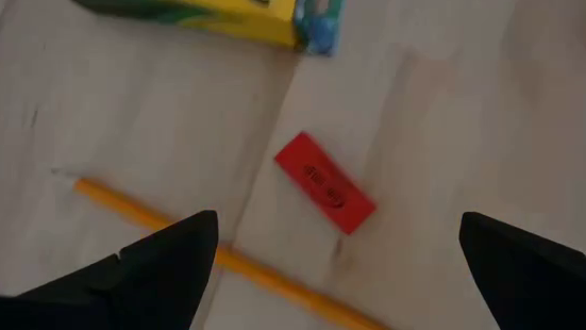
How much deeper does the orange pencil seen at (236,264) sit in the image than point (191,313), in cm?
~6.5 centimeters.

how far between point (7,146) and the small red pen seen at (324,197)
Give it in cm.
~14.1 centimeters.

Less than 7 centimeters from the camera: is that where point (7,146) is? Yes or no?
No.

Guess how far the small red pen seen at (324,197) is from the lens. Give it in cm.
~15.6 centimeters.

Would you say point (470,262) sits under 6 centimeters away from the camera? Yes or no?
No.

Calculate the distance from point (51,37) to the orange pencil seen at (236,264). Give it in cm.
~13.0 centimeters.

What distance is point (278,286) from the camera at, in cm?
~15.6 centimeters.

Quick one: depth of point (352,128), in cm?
~15.9 centimeters.

